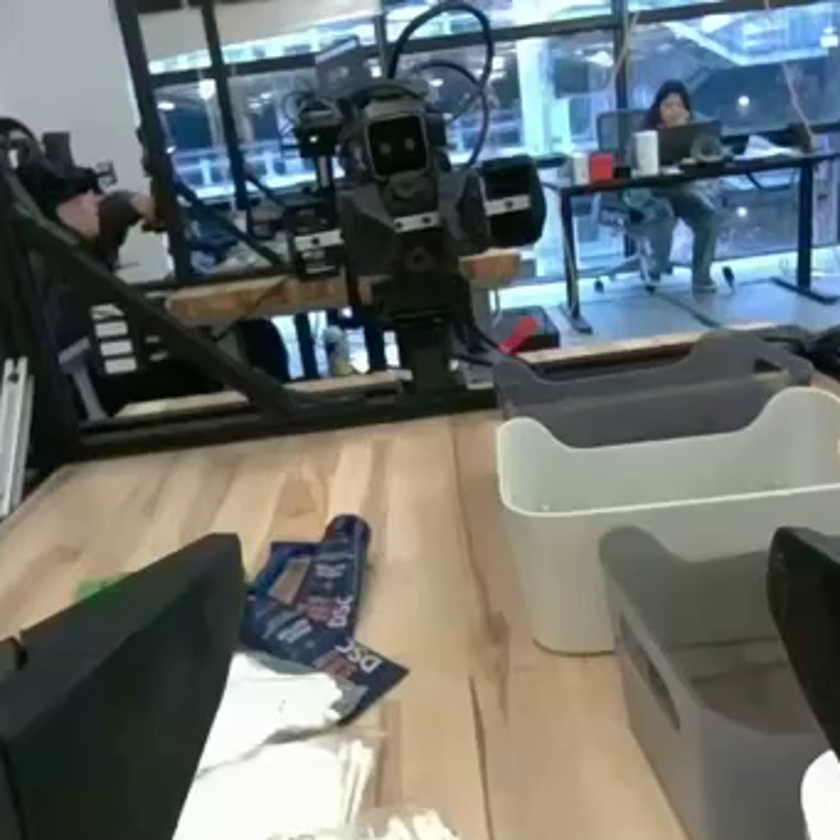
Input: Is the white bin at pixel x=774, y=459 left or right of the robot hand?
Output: right
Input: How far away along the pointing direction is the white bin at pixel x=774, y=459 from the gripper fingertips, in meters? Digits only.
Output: 0.36
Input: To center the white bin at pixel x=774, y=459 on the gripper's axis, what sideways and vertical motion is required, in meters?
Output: 0.19 right; 0.13 down
